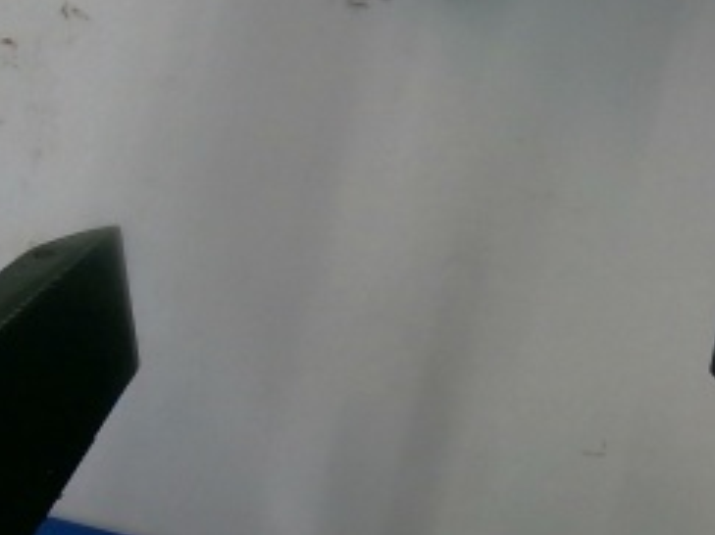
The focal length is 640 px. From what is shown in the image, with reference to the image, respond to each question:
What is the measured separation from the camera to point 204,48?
21.1 centimetres

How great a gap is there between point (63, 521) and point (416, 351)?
12.9 centimetres

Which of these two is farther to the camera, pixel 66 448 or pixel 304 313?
pixel 304 313

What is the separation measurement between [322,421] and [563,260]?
0.306 feet

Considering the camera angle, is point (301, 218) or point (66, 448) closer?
point (66, 448)

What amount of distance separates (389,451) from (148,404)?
8.1 cm

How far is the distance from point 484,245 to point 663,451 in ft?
0.280

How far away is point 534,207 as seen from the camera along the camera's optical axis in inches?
8.05

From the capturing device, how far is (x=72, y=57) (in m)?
0.215

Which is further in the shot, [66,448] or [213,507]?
[213,507]

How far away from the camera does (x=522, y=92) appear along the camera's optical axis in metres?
0.204

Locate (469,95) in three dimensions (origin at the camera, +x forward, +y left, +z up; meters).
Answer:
(0.205, -0.036, 0.056)

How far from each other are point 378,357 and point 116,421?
89 mm

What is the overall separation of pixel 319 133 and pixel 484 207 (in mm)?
59

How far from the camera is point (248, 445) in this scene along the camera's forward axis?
211mm

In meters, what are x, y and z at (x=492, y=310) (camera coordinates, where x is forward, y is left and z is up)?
(0.206, -0.043, -0.013)

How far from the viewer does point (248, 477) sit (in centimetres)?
21.1

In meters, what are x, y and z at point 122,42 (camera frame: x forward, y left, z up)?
(0.213, 0.080, 0.077)

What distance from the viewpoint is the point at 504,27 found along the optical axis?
204 mm

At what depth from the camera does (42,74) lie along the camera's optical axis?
216mm

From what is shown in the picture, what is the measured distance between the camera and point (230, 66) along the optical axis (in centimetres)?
21.1
